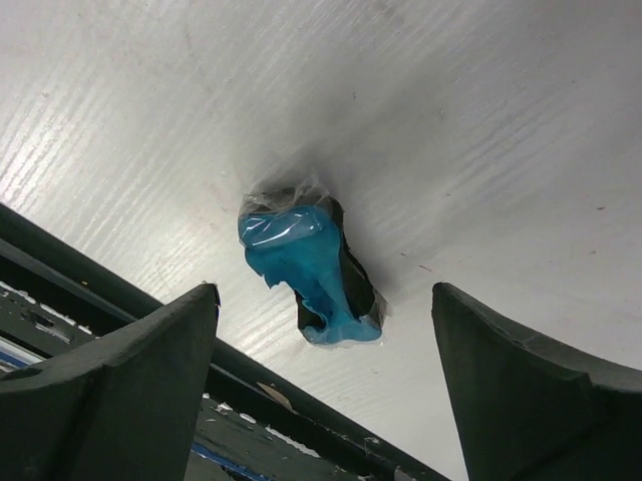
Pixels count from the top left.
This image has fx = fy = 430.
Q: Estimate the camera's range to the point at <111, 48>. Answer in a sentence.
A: Seen from the camera, the point at <111, 48> lies at a depth of 0.133 m.
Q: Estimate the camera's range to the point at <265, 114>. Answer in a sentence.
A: Seen from the camera, the point at <265, 114> lies at a depth of 0.142 m.
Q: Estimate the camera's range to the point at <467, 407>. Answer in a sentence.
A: Seen from the camera, the point at <467, 407> lies at a depth of 0.110 m.
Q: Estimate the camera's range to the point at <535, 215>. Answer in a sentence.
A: Seen from the camera, the point at <535, 215> lies at a depth of 0.156 m.
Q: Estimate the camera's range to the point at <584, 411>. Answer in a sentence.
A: Seen from the camera, the point at <584, 411> lies at a depth of 0.060 m.
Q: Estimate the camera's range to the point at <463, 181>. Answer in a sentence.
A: Seen from the camera, the point at <463, 181> lies at a depth of 0.151 m.
